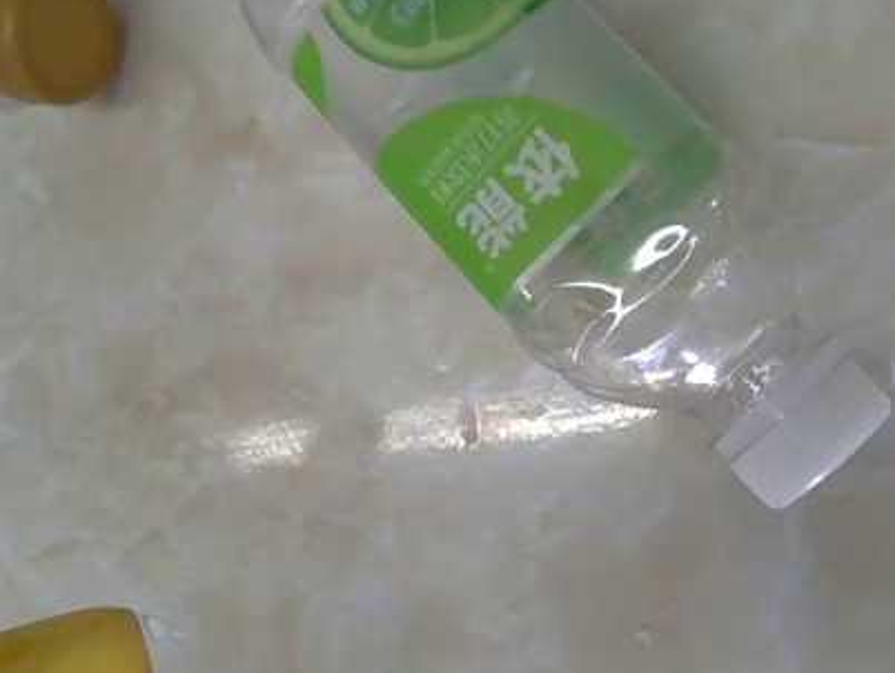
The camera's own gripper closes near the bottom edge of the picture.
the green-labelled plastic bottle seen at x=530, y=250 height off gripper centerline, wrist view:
Up: 0.5 inches.
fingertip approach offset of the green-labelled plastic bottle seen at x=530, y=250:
3.4 inches.
